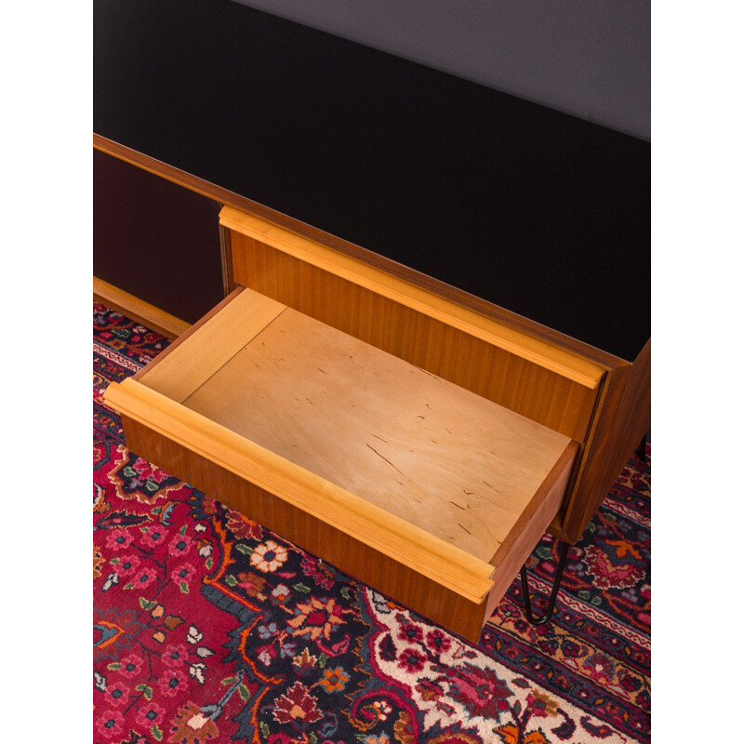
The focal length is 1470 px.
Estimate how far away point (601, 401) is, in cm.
207.5
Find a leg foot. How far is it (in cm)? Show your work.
Position in the image: (552, 592)
Endpoints: (529, 621), (565, 542)
Size in the image = sqrt((565 - 529)^2 + (621 - 542)^2) = 87 px
Physical size: about 14.0 cm
Depth = focal length * physical size / size in the image = 1470 * 14.0 / 87 = 236.6 cm
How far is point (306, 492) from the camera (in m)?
2.070
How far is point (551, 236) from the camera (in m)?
2.007
